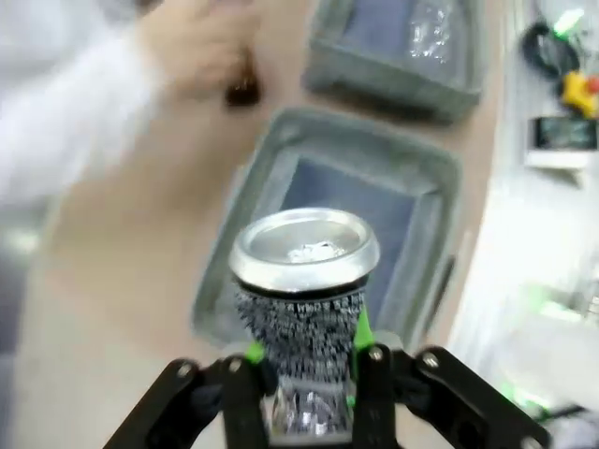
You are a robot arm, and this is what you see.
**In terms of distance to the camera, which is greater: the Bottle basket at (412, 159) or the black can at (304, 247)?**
the Bottle basket

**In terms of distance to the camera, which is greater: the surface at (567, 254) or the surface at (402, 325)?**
the surface at (567, 254)

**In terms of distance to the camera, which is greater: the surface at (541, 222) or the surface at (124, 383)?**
the surface at (541, 222)

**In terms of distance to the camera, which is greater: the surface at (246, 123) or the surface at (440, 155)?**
the surface at (246, 123)

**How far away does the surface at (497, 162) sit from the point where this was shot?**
0.548 metres

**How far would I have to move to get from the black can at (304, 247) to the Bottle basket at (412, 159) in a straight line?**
0.312 metres

